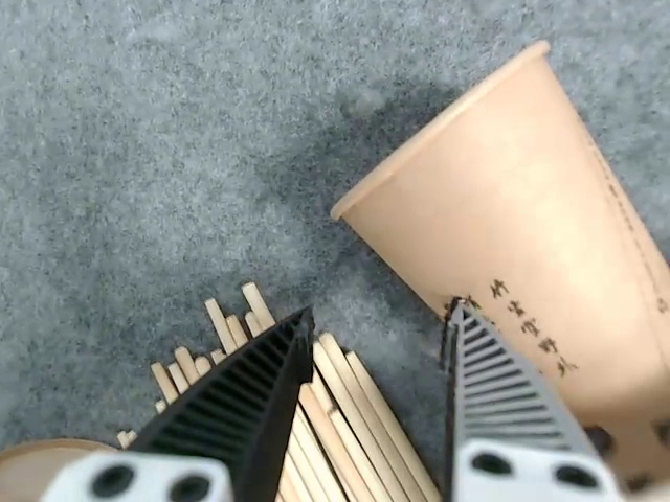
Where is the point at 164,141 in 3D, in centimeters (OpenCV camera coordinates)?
(-7.3, -4.6, 20.3)

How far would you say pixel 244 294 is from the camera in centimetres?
19.7

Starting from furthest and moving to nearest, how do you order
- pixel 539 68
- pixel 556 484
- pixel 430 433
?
pixel 430 433 → pixel 539 68 → pixel 556 484

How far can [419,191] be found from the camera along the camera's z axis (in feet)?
0.399

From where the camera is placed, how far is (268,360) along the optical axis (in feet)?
0.367

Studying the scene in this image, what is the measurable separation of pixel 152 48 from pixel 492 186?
0.522 ft

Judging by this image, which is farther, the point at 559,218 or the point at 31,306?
the point at 31,306

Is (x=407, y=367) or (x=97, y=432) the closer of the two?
(x=407, y=367)

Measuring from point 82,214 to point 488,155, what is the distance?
0.181 metres

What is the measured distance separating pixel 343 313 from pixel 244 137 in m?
0.082

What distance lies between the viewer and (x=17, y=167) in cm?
22.1

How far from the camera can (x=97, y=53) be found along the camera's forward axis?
20.8 centimetres

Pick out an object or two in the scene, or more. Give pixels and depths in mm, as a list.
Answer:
- round brown paper cup (523, 209): 121 mm
- grey carpet (158, 157): 204 mm

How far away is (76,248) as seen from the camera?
8.49 inches

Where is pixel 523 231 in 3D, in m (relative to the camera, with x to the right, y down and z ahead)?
(0.049, -0.005, 0.123)

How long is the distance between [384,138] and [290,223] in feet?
0.163

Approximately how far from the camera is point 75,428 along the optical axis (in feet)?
0.722

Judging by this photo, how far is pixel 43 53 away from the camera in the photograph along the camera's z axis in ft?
0.704
